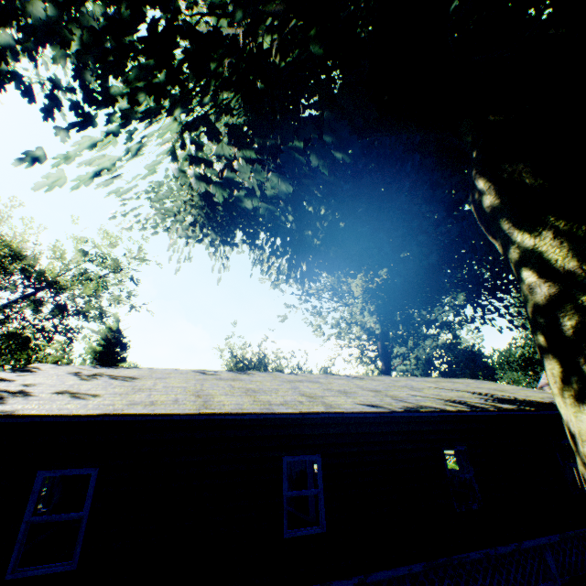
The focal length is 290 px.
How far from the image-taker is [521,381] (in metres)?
66.9

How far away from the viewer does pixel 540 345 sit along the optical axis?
3.90m

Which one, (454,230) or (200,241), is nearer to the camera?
(454,230)

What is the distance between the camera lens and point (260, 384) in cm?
991

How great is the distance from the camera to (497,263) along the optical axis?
26.3ft

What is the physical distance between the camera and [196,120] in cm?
677

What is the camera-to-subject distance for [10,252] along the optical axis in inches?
769

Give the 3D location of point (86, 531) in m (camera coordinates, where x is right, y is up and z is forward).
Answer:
(-3.94, -4.55, 5.59)

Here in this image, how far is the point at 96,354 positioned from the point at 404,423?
29.8 m

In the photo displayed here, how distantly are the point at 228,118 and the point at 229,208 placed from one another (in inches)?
98.2

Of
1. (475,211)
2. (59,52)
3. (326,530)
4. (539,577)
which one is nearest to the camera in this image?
(59,52)

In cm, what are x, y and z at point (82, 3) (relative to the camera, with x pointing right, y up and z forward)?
(-260, 359, 363)

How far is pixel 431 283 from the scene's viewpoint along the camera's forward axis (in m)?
12.9

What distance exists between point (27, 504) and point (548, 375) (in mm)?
8966

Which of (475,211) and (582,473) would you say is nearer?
(582,473)

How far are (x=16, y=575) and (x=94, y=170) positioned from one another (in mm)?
7421

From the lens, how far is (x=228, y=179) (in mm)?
7012

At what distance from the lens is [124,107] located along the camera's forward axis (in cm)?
483

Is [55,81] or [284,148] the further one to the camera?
[284,148]

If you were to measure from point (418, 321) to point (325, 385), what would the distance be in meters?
19.6

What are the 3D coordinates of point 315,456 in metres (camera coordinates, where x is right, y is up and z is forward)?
(0.58, -4.21, 7.54)

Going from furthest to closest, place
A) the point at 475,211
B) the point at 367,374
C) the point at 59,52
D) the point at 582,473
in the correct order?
the point at 367,374, the point at 475,211, the point at 59,52, the point at 582,473

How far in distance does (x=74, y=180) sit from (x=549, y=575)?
15673 mm
